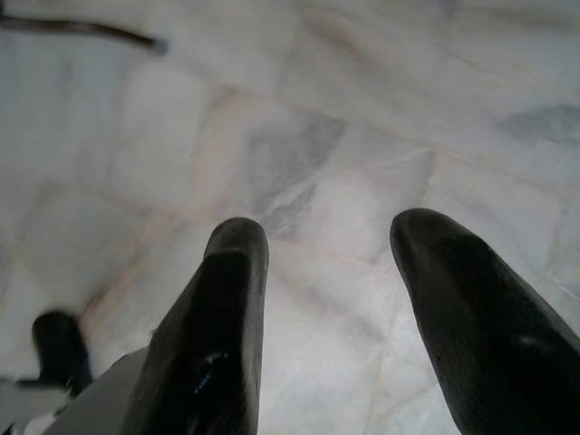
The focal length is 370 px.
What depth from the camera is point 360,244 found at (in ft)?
2.19

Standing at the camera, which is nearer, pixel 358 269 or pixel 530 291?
pixel 530 291

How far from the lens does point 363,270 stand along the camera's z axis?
66.3 cm

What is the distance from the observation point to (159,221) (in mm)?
646

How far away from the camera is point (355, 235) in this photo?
0.67 m

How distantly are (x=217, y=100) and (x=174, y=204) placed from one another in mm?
207

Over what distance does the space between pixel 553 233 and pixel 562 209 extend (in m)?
0.05

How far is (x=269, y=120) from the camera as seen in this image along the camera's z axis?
673 millimetres

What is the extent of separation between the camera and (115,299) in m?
0.63

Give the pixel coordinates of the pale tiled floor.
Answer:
(299, 119)

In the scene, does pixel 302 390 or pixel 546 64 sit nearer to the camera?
pixel 302 390

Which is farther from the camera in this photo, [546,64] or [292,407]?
[546,64]

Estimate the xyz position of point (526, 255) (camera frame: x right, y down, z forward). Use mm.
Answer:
(442, 74, 688)

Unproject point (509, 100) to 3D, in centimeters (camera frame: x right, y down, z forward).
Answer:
(48.2, -25.6, 80.5)

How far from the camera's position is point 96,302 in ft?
2.06

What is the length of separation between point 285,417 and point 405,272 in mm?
646

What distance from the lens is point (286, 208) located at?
664 millimetres

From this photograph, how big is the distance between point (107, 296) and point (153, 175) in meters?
0.23
